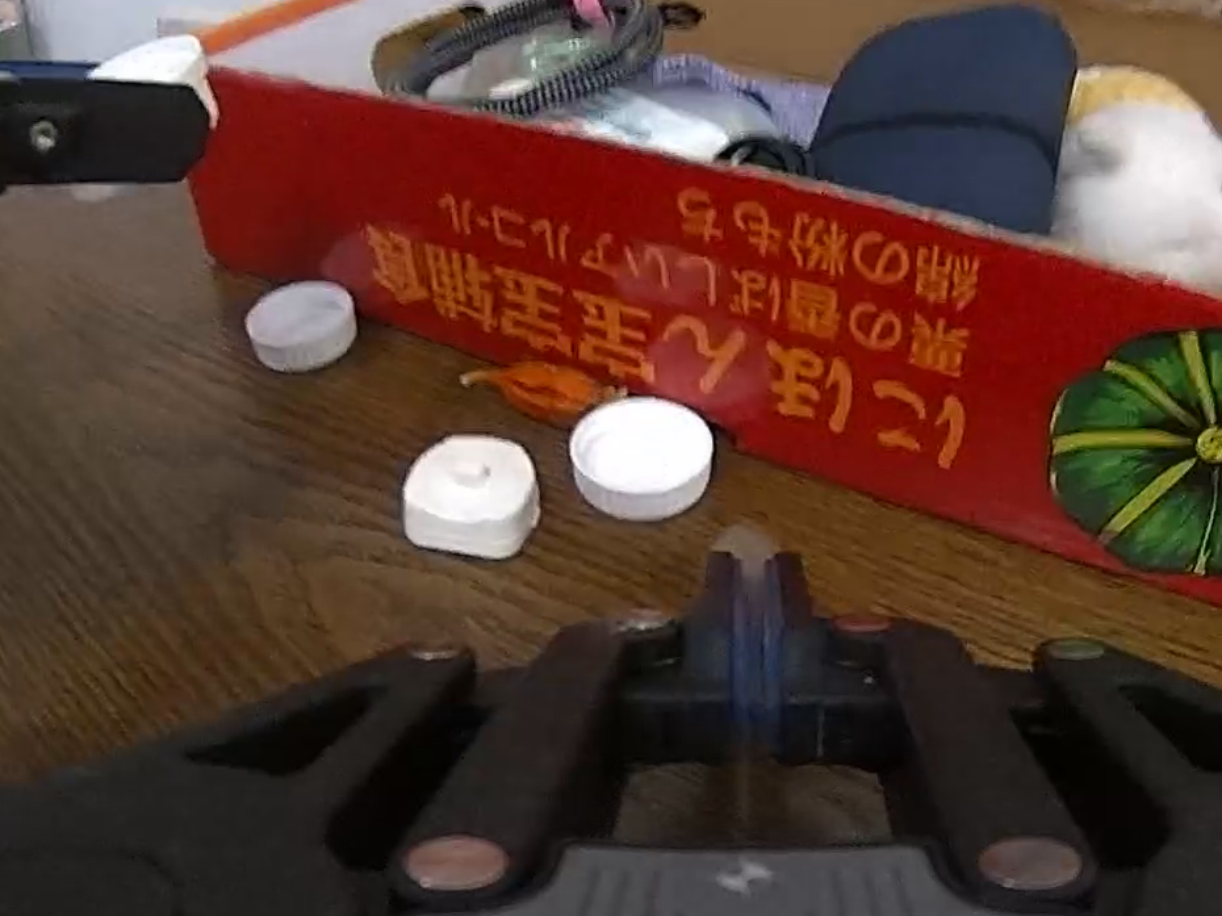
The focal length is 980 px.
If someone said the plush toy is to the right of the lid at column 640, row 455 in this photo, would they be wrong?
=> No
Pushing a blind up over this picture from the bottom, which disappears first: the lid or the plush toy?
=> The lid
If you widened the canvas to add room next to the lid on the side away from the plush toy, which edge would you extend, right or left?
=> Left
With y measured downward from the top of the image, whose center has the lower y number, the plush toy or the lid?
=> The plush toy
